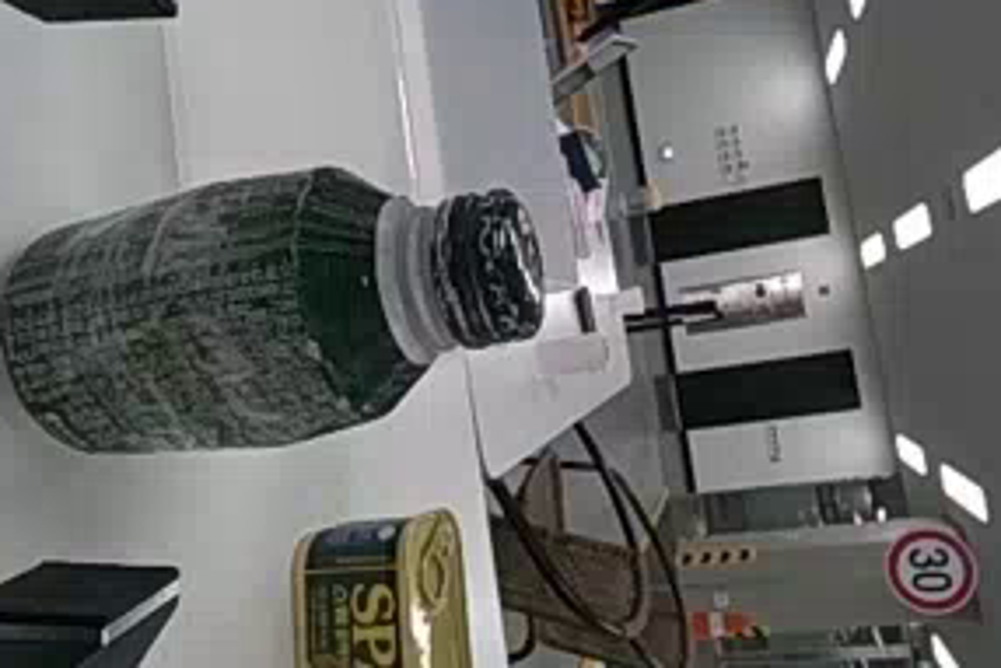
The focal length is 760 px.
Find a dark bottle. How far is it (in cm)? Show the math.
Location: (229, 316)
Endpoints: (5, 352), (542, 269)
Apparent size = sqrt((542 - 5)^2 + (352 - 269)^2) = 543 px
Physical size: about 13.5 cm
Distance from the camera = focal length * physical size / apparent size = 760 * 13.5 / 543 = 18.9 cm
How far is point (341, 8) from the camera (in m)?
0.254
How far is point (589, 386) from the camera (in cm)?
143.4
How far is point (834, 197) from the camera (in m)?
8.450
